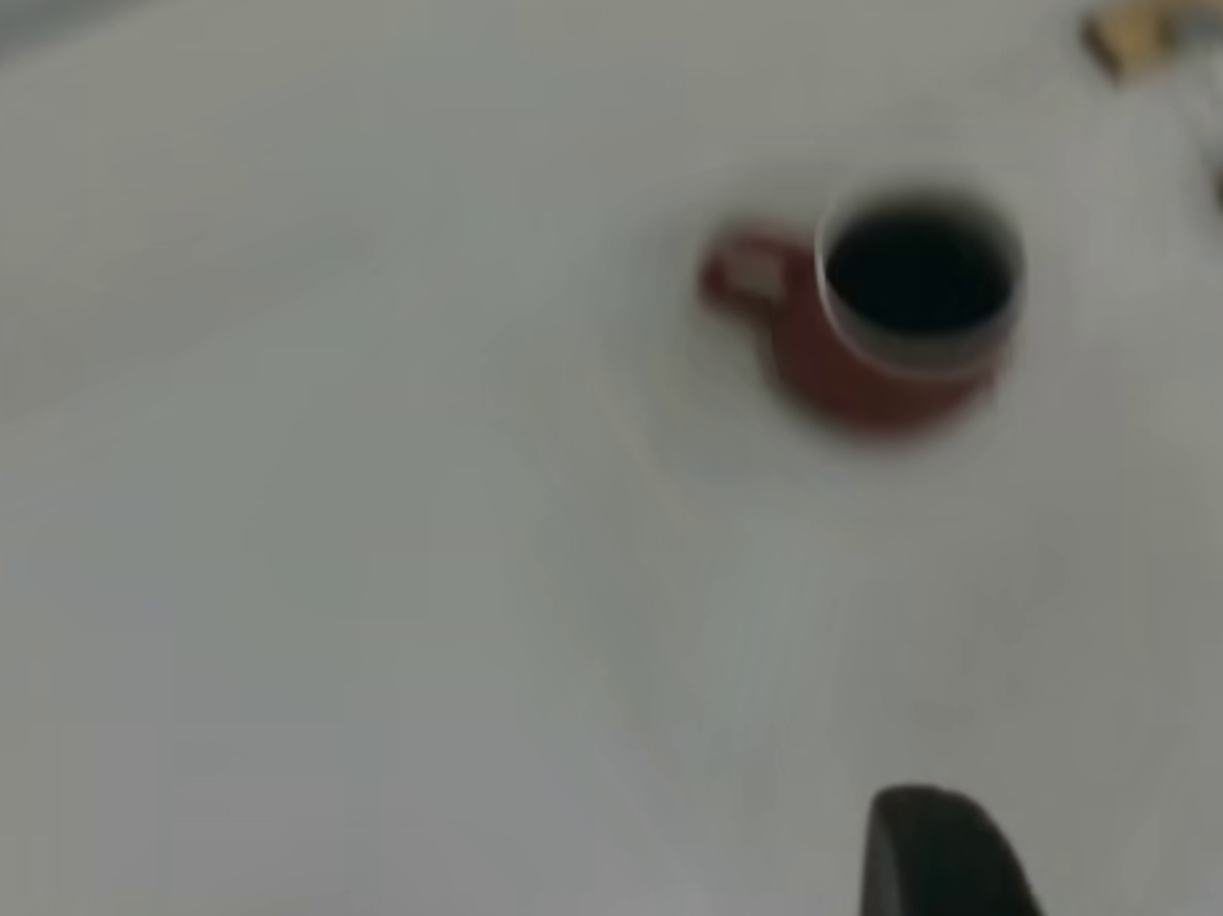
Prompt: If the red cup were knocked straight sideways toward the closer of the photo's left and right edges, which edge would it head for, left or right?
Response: right

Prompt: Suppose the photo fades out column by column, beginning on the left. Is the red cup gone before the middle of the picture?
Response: no

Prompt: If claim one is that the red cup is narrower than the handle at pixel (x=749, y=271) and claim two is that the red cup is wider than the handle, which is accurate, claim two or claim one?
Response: claim two

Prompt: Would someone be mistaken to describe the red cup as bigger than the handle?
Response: no

